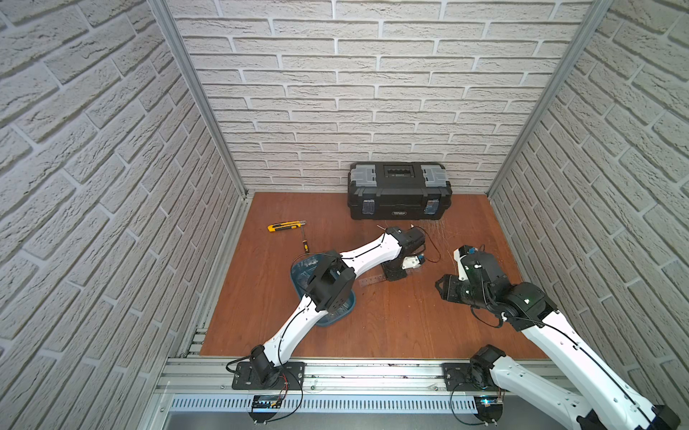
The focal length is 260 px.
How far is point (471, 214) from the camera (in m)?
1.165
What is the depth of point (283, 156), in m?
1.119
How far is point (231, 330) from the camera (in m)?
0.841
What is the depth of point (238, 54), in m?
0.815
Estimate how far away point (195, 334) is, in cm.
85.6
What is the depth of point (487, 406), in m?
0.721
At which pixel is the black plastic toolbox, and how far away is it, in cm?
(395, 190), 99.5 cm
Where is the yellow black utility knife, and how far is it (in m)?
(288, 224), 1.111 m
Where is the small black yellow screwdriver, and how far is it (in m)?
(306, 247), 1.022 m
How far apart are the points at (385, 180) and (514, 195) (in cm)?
56.0
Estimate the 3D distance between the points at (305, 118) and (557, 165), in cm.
88.9
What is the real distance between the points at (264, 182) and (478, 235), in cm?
99.0
